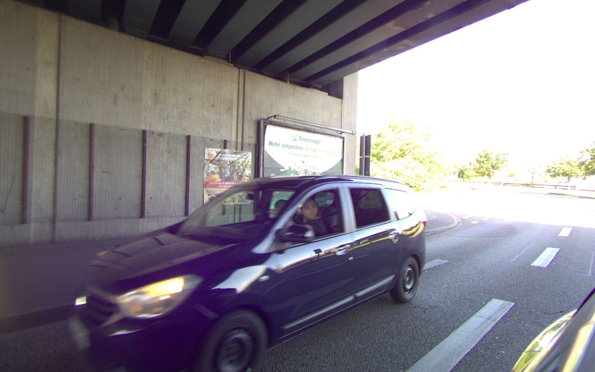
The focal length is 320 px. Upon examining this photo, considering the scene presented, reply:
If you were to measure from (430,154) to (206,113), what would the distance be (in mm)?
52757

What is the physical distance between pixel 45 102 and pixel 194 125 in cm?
305

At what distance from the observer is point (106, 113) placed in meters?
6.78

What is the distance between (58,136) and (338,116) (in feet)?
28.1

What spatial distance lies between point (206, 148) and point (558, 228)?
1312 cm

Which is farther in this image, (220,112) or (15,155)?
(220,112)

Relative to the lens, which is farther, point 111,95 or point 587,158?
point 587,158

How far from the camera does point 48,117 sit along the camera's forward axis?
20.2 ft

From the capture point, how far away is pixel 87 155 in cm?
656

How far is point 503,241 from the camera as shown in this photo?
908 cm

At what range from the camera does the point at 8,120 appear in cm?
575

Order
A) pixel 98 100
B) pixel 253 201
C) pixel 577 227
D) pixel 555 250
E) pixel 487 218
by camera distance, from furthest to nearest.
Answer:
1. pixel 487 218
2. pixel 577 227
3. pixel 555 250
4. pixel 98 100
5. pixel 253 201

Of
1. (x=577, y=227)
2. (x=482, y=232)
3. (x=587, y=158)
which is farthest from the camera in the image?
(x=587, y=158)

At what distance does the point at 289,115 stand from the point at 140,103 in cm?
451

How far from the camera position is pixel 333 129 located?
11.6m

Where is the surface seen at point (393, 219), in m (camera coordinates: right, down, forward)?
(1.23, 0.41, 4.07)

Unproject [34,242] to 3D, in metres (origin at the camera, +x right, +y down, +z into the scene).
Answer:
(-5.12, 1.06, 6.05)

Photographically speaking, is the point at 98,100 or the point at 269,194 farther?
the point at 98,100

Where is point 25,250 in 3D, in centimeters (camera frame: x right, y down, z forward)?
(-485, 110, 554)

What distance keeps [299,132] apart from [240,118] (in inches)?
86.3

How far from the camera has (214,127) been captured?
8.49 meters

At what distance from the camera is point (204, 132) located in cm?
830

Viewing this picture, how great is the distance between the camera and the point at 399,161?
50.2m
